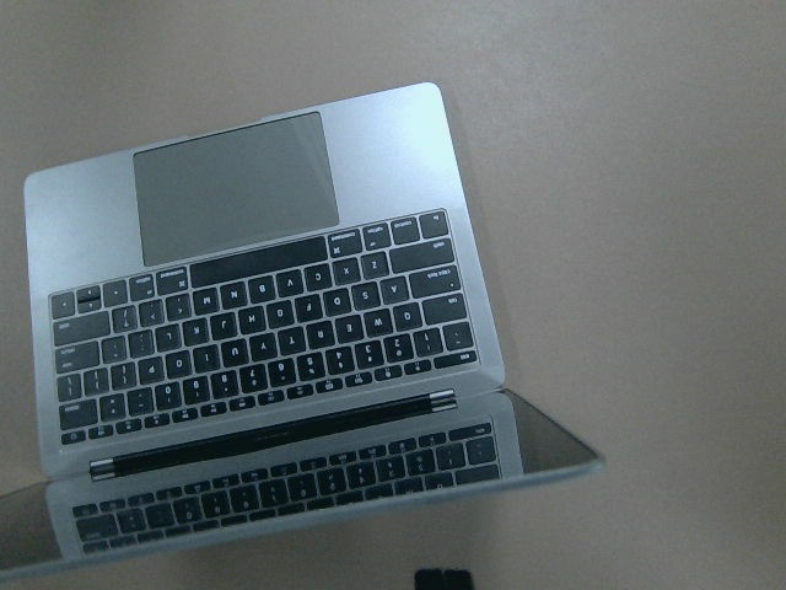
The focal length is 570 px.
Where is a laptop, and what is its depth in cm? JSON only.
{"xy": [265, 347], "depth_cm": 36.5}
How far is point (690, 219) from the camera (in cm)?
36.5
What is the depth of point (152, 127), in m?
0.415
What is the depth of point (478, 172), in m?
0.385
